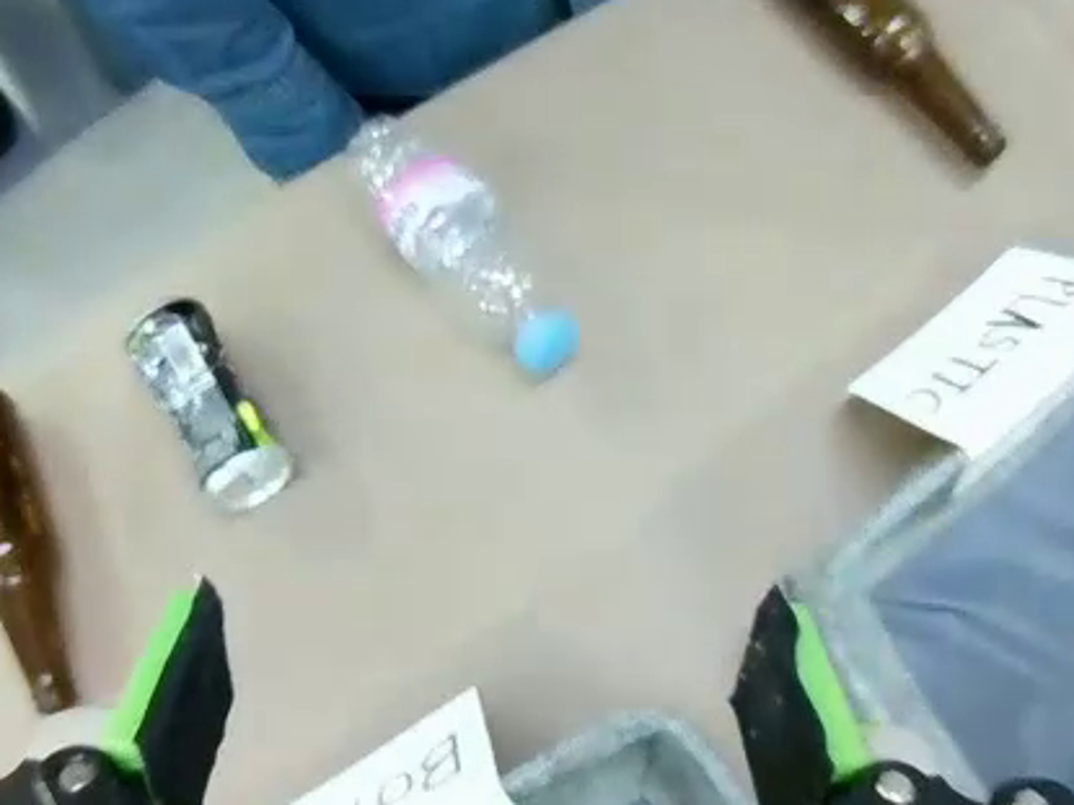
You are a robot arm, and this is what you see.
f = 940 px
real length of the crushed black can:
12.1 cm
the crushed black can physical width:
3.8 cm
